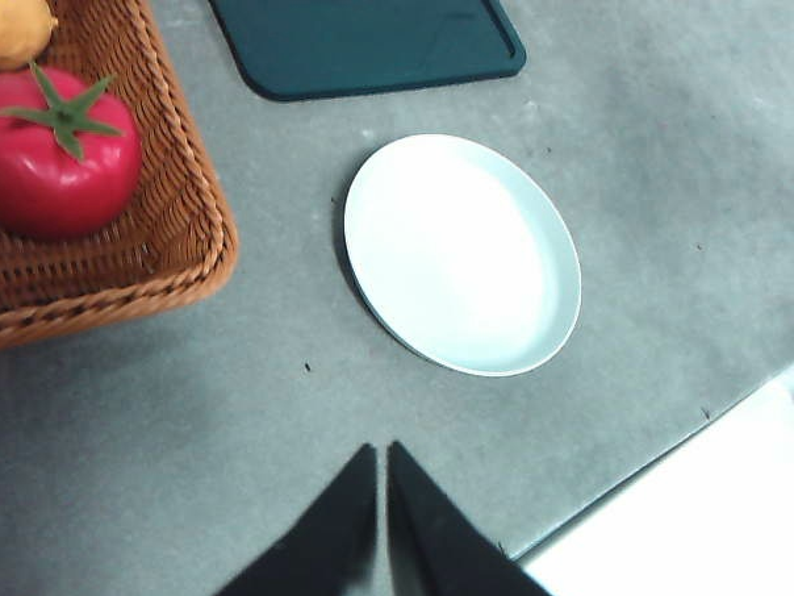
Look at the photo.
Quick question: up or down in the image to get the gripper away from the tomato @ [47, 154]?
Down
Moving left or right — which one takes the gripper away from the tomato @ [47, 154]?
Right
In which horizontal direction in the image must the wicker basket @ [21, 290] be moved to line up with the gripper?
Right
